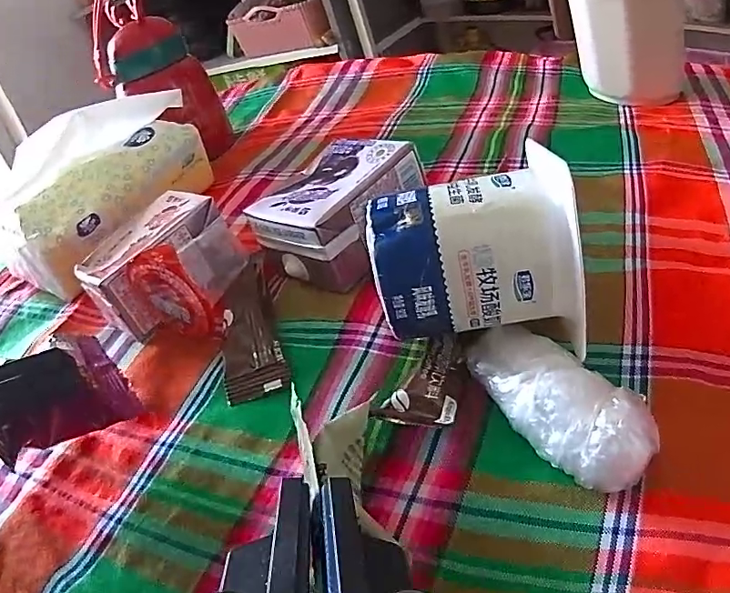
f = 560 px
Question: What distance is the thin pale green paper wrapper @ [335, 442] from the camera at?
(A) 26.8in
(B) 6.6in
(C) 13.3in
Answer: B

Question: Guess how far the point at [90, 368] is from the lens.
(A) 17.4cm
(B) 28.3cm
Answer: A

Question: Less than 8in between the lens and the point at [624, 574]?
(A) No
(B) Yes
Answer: B

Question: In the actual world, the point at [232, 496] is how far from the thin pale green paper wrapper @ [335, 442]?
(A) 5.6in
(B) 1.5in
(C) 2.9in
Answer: B

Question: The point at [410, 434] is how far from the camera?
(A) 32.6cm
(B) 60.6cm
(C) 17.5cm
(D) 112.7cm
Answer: C

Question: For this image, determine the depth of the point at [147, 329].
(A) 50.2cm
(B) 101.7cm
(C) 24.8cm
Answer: C

